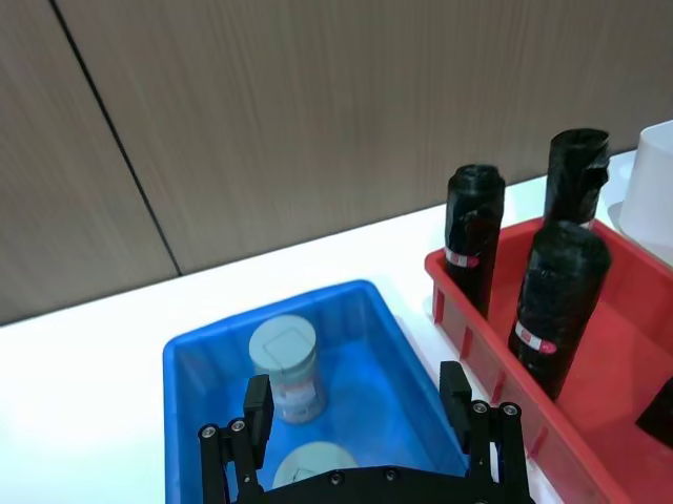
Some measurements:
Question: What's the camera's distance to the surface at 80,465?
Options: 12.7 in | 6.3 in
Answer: 12.7 in

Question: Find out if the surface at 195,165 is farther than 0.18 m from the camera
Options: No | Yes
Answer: Yes

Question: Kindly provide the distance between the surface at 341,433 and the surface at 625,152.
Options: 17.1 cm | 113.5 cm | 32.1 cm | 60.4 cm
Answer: 60.4 cm

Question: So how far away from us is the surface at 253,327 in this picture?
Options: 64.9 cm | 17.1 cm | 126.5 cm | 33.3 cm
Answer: 33.3 cm

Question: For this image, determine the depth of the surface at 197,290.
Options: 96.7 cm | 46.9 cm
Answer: 46.9 cm

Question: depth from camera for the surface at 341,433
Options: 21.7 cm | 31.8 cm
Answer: 31.8 cm

